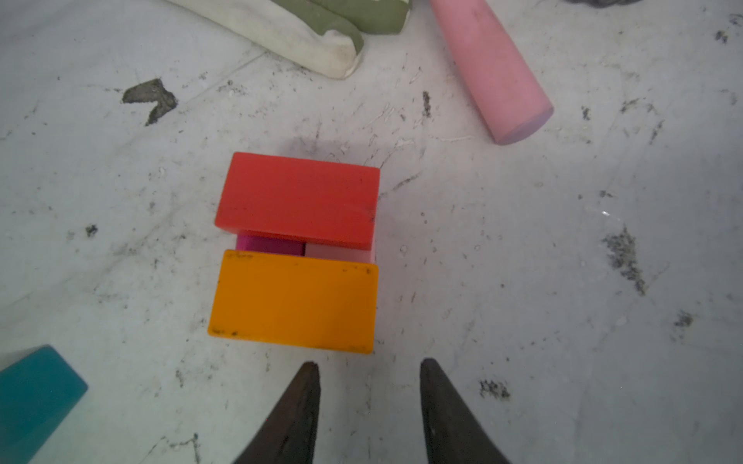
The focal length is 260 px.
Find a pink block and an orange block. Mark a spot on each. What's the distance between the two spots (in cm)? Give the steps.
Pink block: pixel (249, 242), depth ≈ 11.1 cm
Orange block: pixel (287, 300), depth ≈ 9.4 cm
Gap across the image ≈ 2.8 cm
Depth gap = 11.1 − 9.4 = 1.7 cm
Distance = √(gap across the image² + depth gap²) = √(2.8² + 1.7²) = 3.3 cm
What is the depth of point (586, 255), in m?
0.122
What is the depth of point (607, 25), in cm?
15.1
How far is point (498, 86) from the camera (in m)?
0.117
